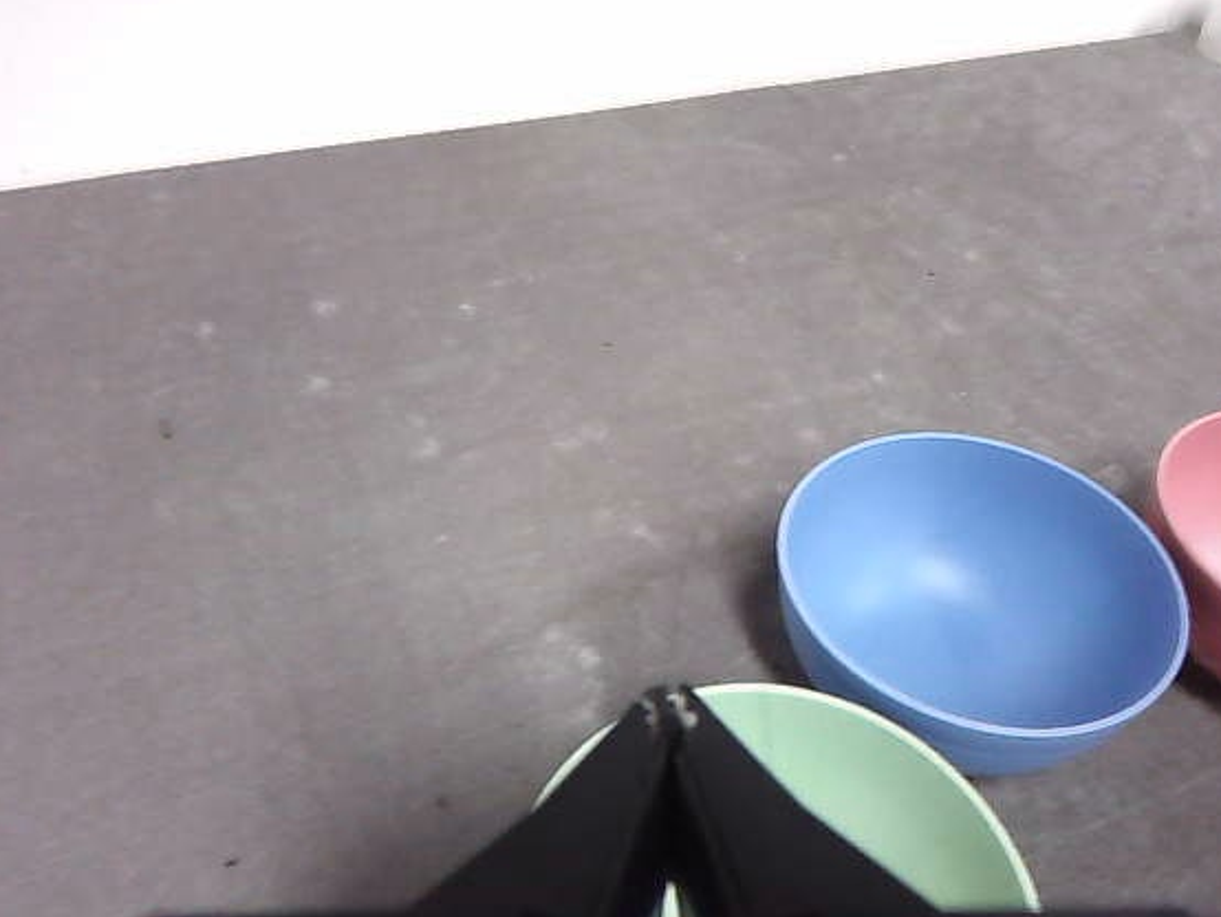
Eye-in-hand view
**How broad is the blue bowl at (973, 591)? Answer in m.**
0.147

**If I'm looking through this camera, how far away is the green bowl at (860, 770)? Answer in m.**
0.328

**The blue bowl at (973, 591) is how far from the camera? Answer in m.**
0.442

